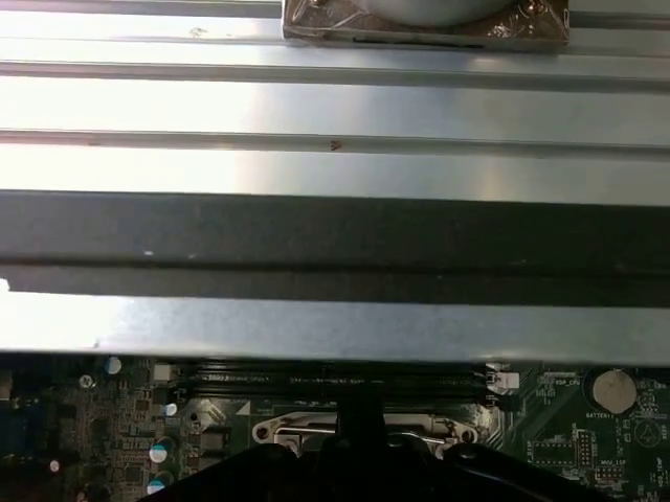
Prompt: How far away does pixel 326,86 sit from the point where this was shot?
Response: 233 millimeters

Prompt: Which is nearer to the camera, would you say: pixel 439,388 or pixel 495,137?
Response: pixel 439,388

Prompt: how far between pixel 303,24 and pixel 518,179
Response: 146 millimeters

Prompt: Give me the range from the camera to pixel 518,179.
Response: 228 millimeters

